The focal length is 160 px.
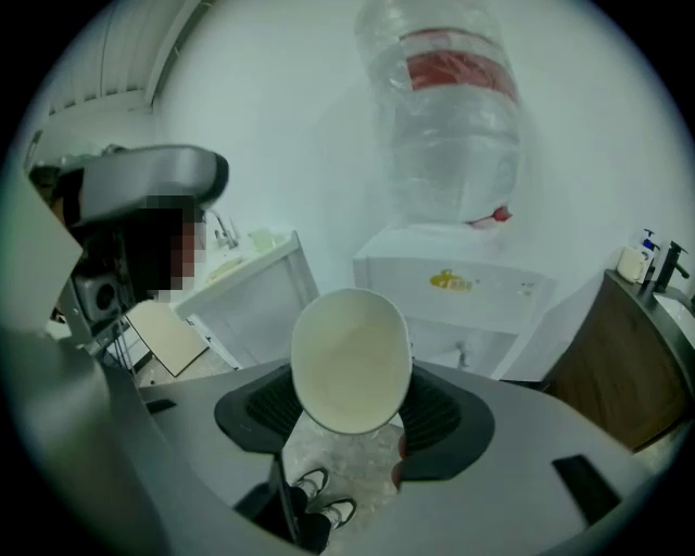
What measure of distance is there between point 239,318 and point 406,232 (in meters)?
0.544

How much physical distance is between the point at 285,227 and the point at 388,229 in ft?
1.585

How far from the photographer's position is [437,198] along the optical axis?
0.208 meters

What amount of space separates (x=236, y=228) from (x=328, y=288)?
2.182 feet

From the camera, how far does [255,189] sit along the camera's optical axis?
0.610 metres

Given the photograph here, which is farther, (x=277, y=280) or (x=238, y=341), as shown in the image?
(x=277, y=280)

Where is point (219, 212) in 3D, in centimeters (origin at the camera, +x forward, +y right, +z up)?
(83.4, -80.9, 40.7)

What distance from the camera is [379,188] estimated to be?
411 mm

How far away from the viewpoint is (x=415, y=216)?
27.1 centimetres

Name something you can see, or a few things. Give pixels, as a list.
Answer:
- cream paper cup (351, 364)
- white water dispenser (462, 288)

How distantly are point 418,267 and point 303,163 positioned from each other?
50.5 cm

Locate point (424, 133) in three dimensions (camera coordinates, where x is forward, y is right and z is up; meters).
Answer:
(0.151, 0.091, 0.175)

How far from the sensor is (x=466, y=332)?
0.237m

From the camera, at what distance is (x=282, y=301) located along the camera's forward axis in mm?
619

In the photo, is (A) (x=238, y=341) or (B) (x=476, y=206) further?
(A) (x=238, y=341)

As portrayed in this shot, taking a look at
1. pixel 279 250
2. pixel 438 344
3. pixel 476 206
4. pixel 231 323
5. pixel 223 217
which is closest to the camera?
pixel 476 206

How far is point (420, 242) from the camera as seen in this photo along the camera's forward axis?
22.7 cm

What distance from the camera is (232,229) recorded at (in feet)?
2.694
